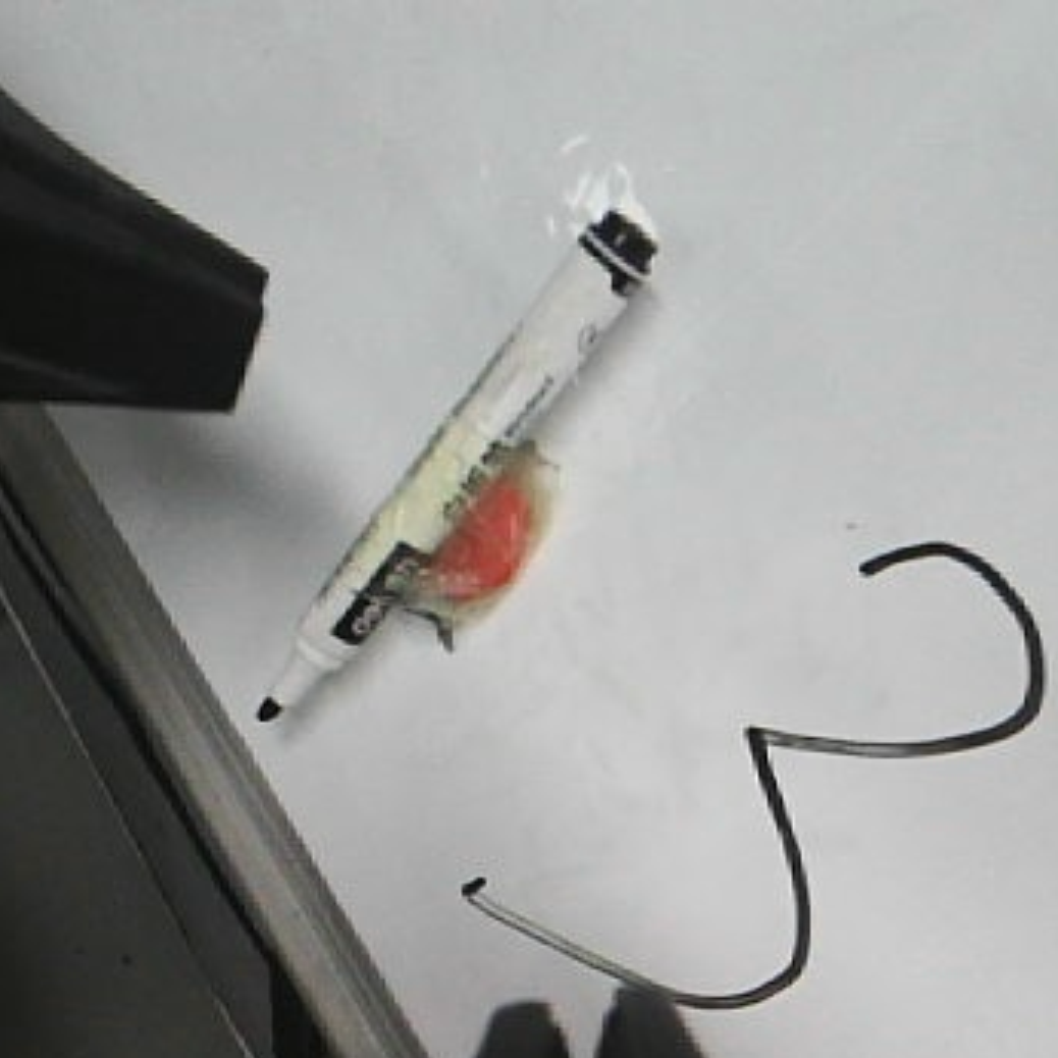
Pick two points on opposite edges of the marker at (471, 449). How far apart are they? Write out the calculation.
True span ≈ 14.4 cm
Opposite edges: (271, 719), (637, 226)
Span in the image = √((637 − 271)² + (719 − 226)²) = 614 px
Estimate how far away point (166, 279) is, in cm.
24.0
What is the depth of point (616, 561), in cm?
32.1
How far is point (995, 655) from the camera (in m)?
0.279
